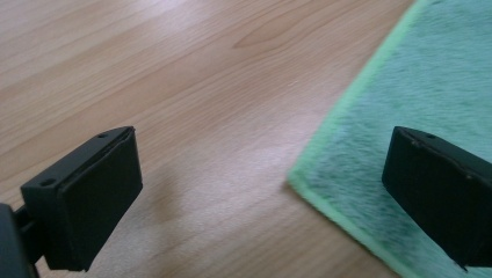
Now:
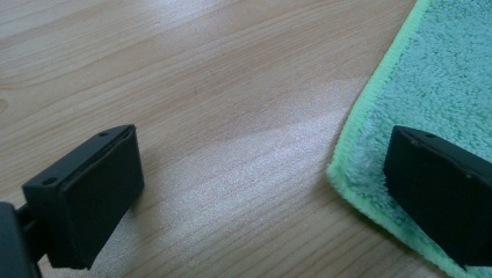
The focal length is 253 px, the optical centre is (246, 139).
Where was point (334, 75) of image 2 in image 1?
[261, 144]
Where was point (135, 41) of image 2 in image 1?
[61, 118]
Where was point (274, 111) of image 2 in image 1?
[196, 190]
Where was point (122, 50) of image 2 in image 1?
[47, 130]
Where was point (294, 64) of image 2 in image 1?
[220, 133]
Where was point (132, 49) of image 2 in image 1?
[58, 128]
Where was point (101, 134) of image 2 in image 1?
on the gripper
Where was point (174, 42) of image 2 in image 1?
[100, 117]
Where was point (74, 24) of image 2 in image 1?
[0, 104]
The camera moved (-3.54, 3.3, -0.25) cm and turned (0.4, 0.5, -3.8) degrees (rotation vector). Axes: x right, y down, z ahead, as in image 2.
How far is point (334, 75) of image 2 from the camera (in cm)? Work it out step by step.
Match in image 1: (261, 144)
Lens distortion: small
Without the rotation = (261, 144) rotated by (-0.4, -0.5, 3.8) degrees = (258, 147)
Disparity in x = 258 − 334 = -76 px
Pixels from centre = 258 − 246 = 12 px
Depth = (focal length × move right − pixels from centre × move ahead) / disparity = (253 × (-3.54) − 12 × (-0.25)) / (-76) = (-895.62 − (-3)) / (-76) = -892.62 / (-76) = 11.7 cm
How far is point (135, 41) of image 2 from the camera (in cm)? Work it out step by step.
Match in image 1: (61, 118)
Lens distortion: small
Without the rotation = (61, 118) rotated by (-0.4, -0.5, 3.8) degrees = (59, 107)
Disparity in x = 59 − 135 = -76 px
Pixels from centre = 59 − 246 = -187 px
Depth = (focal length × move right − pixels from centre × move ahead) / disparity = (253 × (-3.54) − (-187) × (-0.25)) / (-76) = (-895.62 − 46.75) / (-76) = -942.37 / (-76) = 12.4 cm
